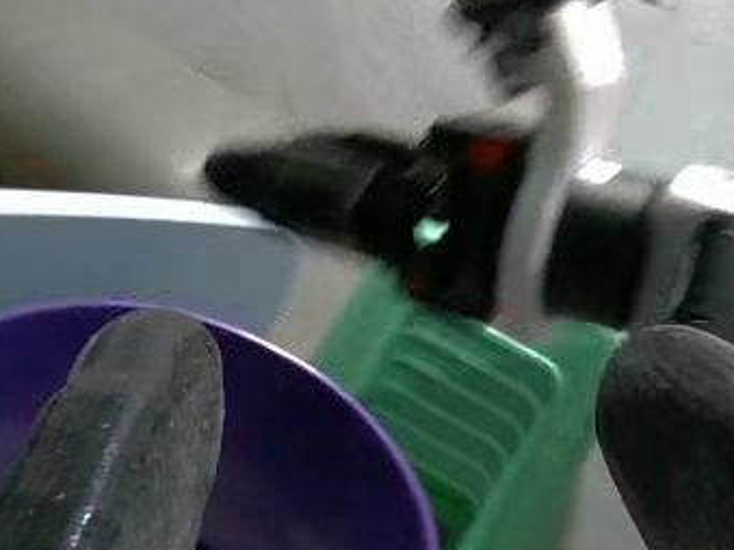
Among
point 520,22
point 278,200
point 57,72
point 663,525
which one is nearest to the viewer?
point 663,525

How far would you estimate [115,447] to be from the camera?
6.8 cm

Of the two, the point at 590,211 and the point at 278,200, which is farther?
the point at 278,200

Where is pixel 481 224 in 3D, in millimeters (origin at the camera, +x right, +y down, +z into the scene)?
(34, -15, 261)

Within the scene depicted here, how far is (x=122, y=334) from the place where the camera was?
0.092m

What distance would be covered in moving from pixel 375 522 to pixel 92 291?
21.7 centimetres

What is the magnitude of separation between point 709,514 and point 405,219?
7.85 inches

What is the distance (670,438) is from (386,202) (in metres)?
0.190

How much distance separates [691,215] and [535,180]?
43mm

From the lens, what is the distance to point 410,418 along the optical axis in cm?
89.0

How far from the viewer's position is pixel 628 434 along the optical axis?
0.099 meters

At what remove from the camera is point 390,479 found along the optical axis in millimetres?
501

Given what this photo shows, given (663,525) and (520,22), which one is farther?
(520,22)

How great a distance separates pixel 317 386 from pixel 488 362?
0.350 m

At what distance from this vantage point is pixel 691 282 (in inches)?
9.17

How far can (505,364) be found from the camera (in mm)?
857

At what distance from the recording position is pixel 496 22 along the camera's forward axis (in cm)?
23.6

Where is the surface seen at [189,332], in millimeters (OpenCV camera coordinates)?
(-19, 6, 96)

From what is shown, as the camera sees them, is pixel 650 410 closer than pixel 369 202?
Yes

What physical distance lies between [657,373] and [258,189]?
21.7 cm

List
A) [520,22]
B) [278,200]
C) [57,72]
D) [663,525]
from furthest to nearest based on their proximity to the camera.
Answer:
[57,72] → [278,200] → [520,22] → [663,525]

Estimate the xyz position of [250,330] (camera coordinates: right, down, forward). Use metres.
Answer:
(-0.084, 0.040, 0.634)

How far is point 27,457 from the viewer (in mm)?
68
